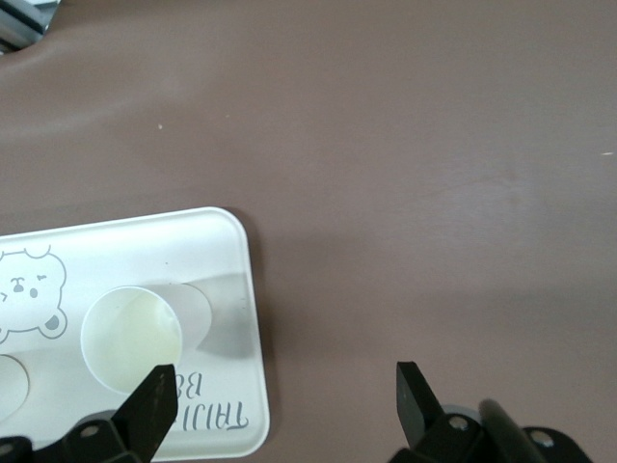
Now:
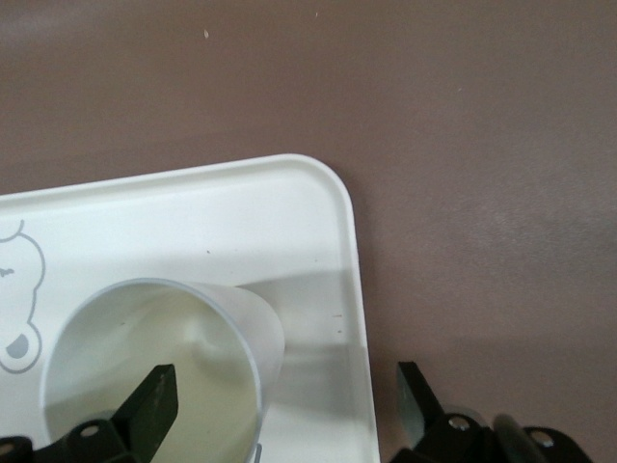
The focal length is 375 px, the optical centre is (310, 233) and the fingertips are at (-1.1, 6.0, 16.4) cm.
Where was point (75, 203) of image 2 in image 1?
[83, 234]
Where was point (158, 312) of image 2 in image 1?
[138, 298]
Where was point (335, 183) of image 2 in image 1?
[236, 225]
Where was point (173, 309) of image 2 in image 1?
[146, 297]
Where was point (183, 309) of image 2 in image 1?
[152, 298]
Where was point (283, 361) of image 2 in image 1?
[211, 325]
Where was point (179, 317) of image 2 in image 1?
[150, 301]
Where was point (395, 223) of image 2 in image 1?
[274, 245]
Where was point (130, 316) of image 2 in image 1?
[122, 302]
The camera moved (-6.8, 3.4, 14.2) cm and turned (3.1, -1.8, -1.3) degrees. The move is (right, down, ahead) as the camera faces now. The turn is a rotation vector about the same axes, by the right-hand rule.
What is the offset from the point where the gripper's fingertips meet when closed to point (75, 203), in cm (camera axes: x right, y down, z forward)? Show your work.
In image 1: (83, 234)
Lens distortion: small
Without the rotation = (83, 234) rotated by (-3.1, 1.8, 1.3) degrees = (98, 249)
Shift in y = 249 - 203 = 46 px
Pixels from centre = 249 - 233 = 16 px
Depth = (focal length · move down - pixels from centre · move ahead) / shift = (375 · 3.4 - 16 · 14.2) / 46 = (1275 - 227.2) / 46 = 1047.8 / 46 = 22.8 cm
Right of the camera ≈ -14.5 cm
Down from the camera ≈ -1.8 cm
From the fingertips = (right, down, depth) - fingertips = (-14.5, -1.8, 22.8) - (-1.1, 6.0, 16.4) = (-13.4, -7.8, 6.4) cm
Between the fingers? no
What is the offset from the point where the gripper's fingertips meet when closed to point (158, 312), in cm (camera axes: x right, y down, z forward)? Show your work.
In image 1: (138, 298)
Lens distortion: small, but the shift is too small to rely on once the turn is undone
Estimated depth ≈ 18.6 cm
Right of the camera = (x - centre x) · depth / focal length = (158 - 310) · 18.6 / 375 = -7.5 cm
Down from the camera = (y - centre y) · depth / focal length = (312 - 233) · 18.6 / 375 = 3.9 cm
From the fingertips = (right, down, depth) - fingertips = (-7.5, 3.9, 18.6) - (-1.1, 6.0, 16.4) = (-6.4, -2.1, 2.2) cm
Between the fingers? no
